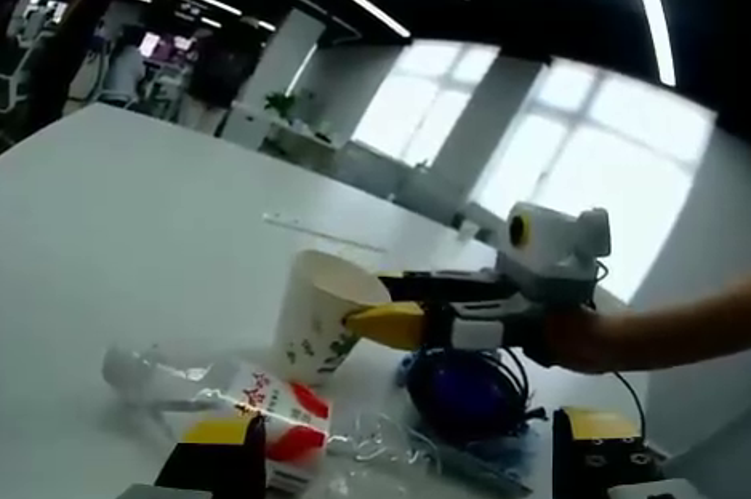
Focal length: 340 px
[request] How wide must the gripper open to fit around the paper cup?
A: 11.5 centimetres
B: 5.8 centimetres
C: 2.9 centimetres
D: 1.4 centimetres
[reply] B: 5.8 centimetres
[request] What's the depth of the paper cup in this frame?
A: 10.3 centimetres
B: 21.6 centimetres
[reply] B: 21.6 centimetres
